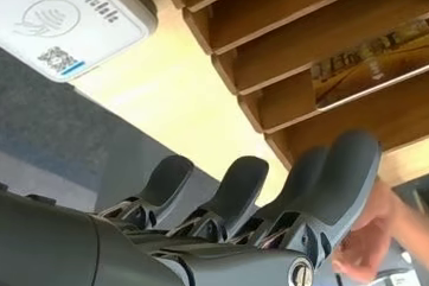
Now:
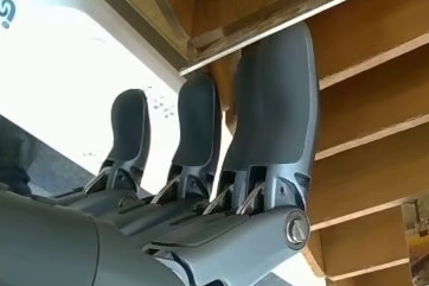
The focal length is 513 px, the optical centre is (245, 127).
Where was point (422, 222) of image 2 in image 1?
[324, 75]
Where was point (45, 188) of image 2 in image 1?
out of view
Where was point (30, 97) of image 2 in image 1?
[2, 8]
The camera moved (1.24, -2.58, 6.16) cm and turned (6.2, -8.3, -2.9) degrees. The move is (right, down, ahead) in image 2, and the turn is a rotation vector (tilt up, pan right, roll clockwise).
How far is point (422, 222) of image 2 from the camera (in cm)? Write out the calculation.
In image 1: (324, 75)
Lens distortion: small
Corrected for the turn = (324, 75) rotated by (-6.2, 8.3, 2.9) degrees = (403, 136)
Shift in y = 136 - 222 = -86 px
Pixels from centre = 136 - 127 = 9 px
Depth = (focal length * move down - pixels from centre * move ahead) / shift = (513 * (-2.58) - 9 * 6.16) / (-86) = (-1323.54 - 55.44) / (-86) = -1378.98 / (-86) = 16.0 cm
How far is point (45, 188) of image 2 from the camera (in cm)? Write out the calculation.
In image 1: out of view, so can't triangulate
Depth ~ 168.1 cm
